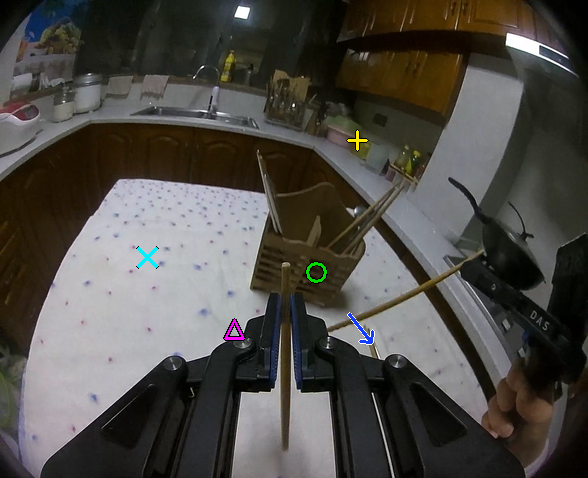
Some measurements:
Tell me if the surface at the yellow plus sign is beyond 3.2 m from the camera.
No.

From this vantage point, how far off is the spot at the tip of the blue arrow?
~0.336 m.

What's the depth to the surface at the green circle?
~0.334 m.

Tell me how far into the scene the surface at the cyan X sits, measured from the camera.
~0.337 m.

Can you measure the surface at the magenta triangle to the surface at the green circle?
~0.145 m.

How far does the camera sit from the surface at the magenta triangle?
~0.295 m.

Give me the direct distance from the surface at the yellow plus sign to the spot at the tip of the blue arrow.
~1.439 m.

